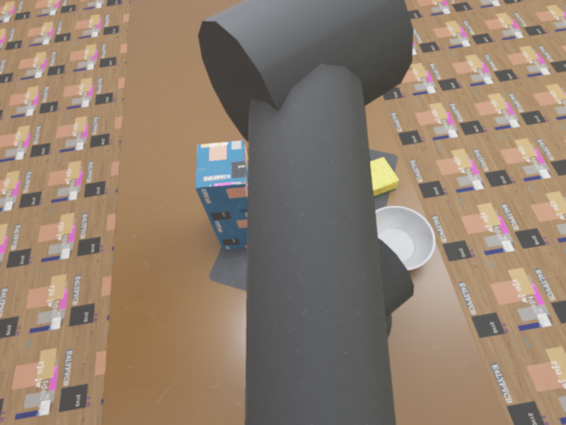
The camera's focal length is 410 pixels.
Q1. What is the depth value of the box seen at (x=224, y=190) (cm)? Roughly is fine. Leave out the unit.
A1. 56

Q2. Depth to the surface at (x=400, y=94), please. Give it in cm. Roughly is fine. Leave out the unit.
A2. 201

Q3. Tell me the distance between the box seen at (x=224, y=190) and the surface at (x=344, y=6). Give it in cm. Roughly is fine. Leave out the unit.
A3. 34

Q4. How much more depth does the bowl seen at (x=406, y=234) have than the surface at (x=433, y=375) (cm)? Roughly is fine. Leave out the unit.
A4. 11

